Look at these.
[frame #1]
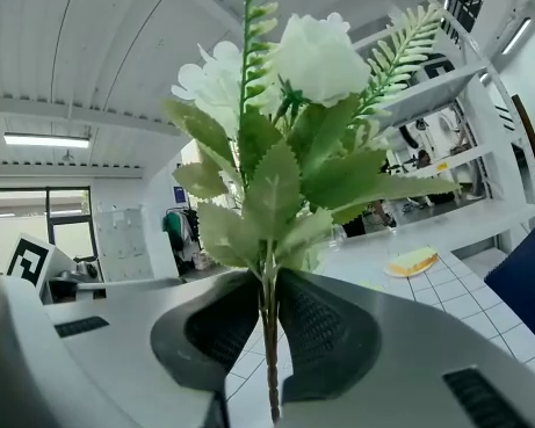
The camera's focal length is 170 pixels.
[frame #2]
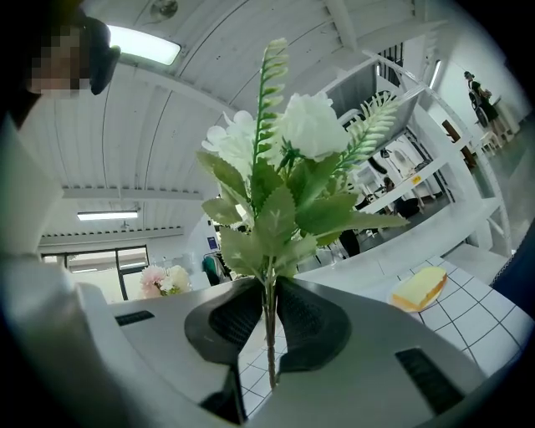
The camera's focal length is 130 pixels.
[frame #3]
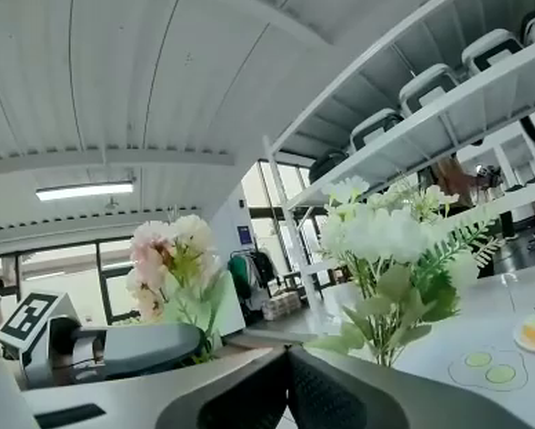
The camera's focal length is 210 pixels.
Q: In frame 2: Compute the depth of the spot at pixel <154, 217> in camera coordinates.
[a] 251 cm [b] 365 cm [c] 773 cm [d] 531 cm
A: a
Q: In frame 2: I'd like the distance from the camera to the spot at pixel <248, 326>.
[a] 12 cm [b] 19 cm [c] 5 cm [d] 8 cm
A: d
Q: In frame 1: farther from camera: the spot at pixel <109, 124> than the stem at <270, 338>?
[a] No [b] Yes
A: b
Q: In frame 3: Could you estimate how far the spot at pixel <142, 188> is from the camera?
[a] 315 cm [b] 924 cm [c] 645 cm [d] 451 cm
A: a
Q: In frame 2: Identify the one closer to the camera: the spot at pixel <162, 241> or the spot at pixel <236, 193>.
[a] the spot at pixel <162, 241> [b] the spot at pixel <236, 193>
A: b
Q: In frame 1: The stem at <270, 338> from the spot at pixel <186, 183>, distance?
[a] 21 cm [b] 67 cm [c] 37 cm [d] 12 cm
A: d
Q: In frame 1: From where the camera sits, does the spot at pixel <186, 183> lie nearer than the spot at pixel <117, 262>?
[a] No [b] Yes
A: b
